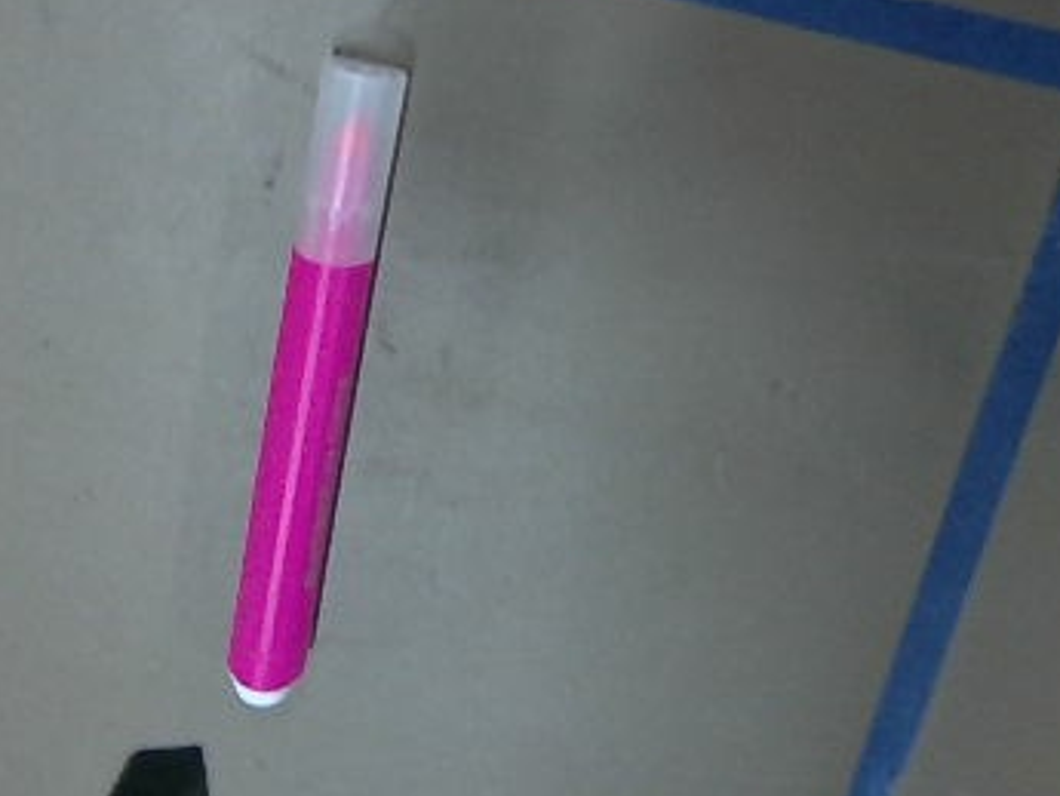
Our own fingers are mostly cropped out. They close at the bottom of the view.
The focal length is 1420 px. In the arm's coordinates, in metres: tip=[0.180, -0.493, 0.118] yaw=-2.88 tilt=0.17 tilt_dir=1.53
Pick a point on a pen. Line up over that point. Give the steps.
Pen: at (308, 422)
Where the gripper would land: (622, 384)
Offset right in the image ~ -0.060 m
Offset up in the image ~ -0.003 m
Image right, in the arm's axes = (cos(yaw), sin(yaw)) = (cos(-2.88), sin(-2.88)) = (-0.966, -0.259)
Image up, in the arm's axes = (-sin(yaw), cos(yaw)) = (0.259, -0.966)
Move = offset right * image right + offset up * image up = -0.060 * (-0.966, -0.259) + (-0.003) * (0.259, -0.966) = (0.057, 0.018) m
Target = tip + move = (0.180, -0.493) + (0.057, 0.018) = (0.237, -0.475) m
Length of the move = sqrt(0.057**2 + 0.018**2) = 0.060 m
Already lined up (within 0.02 m)? 0.060 >= 0.02, so no
